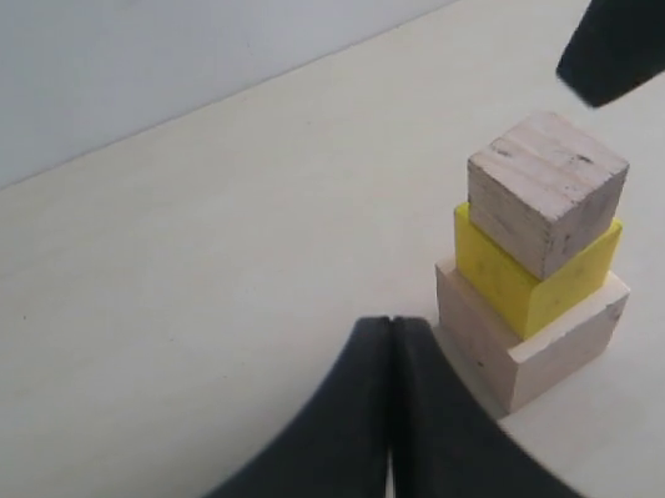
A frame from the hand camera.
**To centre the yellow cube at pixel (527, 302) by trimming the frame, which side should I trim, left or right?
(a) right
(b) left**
b

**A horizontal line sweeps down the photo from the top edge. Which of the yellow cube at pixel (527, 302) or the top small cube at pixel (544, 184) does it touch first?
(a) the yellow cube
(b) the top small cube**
b

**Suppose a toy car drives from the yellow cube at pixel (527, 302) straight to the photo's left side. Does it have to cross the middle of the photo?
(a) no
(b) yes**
b

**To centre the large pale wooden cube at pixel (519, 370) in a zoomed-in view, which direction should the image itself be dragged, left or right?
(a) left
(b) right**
a

